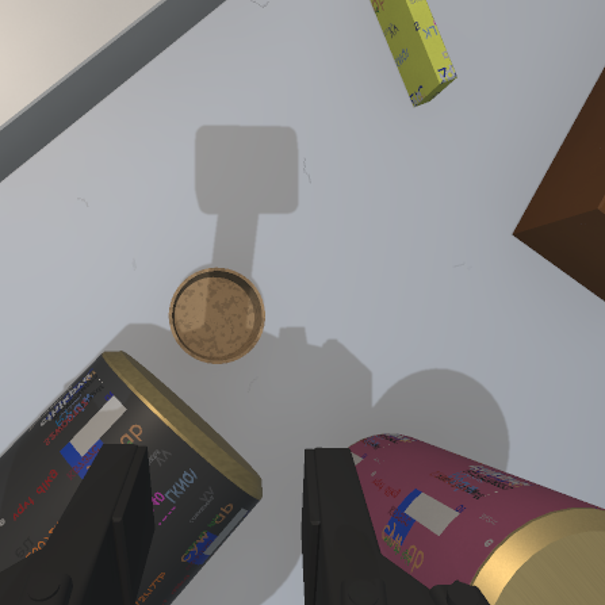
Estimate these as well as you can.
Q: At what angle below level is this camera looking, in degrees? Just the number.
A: 75
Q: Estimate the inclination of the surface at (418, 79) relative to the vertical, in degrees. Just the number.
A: 0
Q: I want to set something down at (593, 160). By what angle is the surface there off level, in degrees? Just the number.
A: 90
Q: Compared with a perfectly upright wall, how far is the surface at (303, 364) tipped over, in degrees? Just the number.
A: 90
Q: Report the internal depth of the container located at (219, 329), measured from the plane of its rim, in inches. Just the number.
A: 0.5
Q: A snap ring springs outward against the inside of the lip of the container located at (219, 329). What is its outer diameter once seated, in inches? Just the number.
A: 1.4
